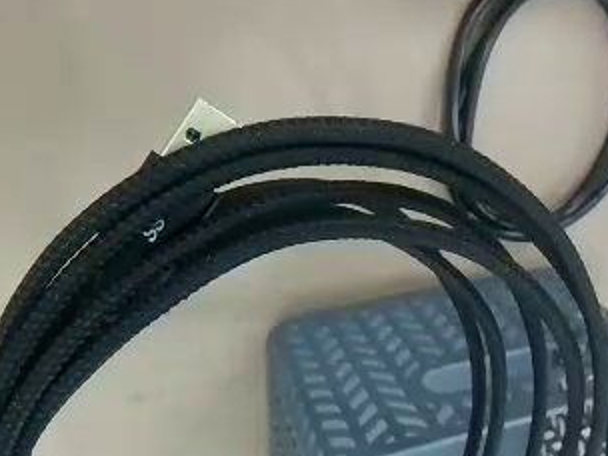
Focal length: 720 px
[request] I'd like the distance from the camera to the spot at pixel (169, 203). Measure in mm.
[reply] roughly 123 mm
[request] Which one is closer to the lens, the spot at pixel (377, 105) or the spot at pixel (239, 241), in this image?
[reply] the spot at pixel (239, 241)
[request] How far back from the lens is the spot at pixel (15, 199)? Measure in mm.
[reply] roughly 320 mm
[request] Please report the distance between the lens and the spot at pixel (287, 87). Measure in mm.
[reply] roughly 337 mm
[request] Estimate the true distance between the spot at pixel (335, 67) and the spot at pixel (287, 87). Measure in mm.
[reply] roughly 25 mm
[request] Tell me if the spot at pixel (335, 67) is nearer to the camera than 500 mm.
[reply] yes
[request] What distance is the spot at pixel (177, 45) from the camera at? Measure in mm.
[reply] roughly 313 mm
